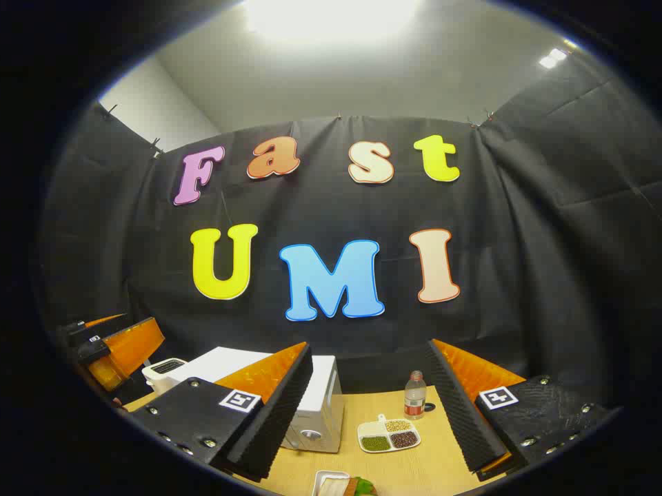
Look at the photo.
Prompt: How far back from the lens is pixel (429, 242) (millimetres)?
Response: around 755mm

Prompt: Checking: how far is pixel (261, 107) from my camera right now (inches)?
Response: around 66.5in

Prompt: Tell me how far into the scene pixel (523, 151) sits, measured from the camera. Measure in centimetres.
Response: around 54.3cm

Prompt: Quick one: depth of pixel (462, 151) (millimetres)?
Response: around 806mm

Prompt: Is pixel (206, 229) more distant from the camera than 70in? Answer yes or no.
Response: no

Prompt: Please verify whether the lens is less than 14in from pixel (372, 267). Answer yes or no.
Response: no

